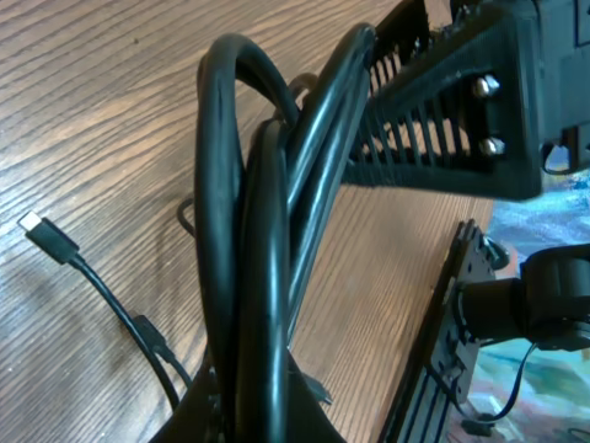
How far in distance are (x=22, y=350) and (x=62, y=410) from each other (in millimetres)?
40

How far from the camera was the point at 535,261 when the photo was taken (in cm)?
40.0

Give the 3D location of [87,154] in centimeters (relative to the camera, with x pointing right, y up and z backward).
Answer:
(-14.0, 4.5, -25.8)

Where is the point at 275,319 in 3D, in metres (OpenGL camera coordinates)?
(-0.003, -0.016, -0.065)

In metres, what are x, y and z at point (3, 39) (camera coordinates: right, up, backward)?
(-0.189, 0.117, -0.240)

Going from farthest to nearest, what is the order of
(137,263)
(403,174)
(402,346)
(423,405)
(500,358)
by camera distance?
(500,358)
(402,346)
(423,405)
(137,263)
(403,174)

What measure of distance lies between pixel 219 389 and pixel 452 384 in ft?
1.37

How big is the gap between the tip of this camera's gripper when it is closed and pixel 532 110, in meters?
0.11

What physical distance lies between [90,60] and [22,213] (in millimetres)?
125

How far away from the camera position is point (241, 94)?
369 mm

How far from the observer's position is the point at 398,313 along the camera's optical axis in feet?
1.44

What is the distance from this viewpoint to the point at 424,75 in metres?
0.13

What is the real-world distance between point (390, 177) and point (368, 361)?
0.912 ft

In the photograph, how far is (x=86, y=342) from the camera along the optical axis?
0.751ft

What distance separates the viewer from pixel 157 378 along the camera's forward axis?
24.9 cm

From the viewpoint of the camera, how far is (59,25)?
26.8 cm

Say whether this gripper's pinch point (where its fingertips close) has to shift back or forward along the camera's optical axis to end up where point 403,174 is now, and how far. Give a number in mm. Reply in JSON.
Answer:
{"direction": "forward", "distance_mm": 59}

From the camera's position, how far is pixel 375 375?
38.8 cm

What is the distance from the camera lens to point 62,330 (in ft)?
0.73

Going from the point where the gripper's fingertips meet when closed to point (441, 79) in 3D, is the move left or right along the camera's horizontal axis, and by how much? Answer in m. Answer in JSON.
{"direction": "right", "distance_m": 0.057}

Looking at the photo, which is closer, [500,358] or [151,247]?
[151,247]

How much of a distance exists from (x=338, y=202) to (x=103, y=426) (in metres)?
0.29

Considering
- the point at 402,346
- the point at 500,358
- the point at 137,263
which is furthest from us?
the point at 500,358

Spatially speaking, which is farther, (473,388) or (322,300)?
(473,388)

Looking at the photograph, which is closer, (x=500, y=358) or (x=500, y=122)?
(x=500, y=122)

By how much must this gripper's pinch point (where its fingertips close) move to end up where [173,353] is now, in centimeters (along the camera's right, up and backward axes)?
(-7.2, -5.5, -16.7)

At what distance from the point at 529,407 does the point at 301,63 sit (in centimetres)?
145.3
